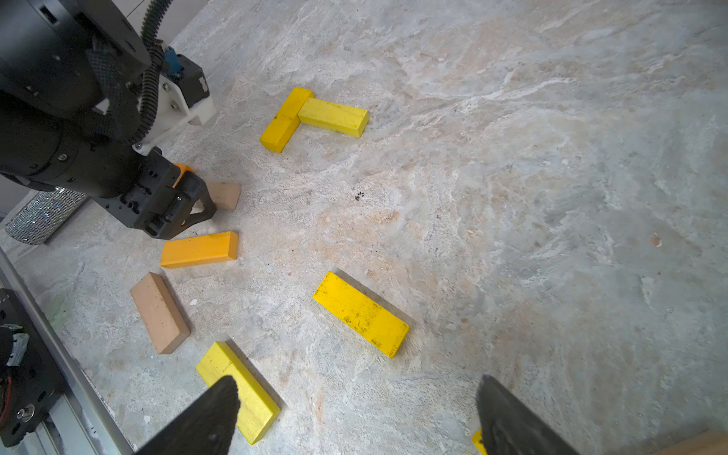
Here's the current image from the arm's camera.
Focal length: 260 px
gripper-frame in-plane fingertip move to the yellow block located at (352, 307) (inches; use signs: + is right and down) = (-0.1, 2.8)
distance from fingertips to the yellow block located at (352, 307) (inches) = 5.6
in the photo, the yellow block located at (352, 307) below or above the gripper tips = above
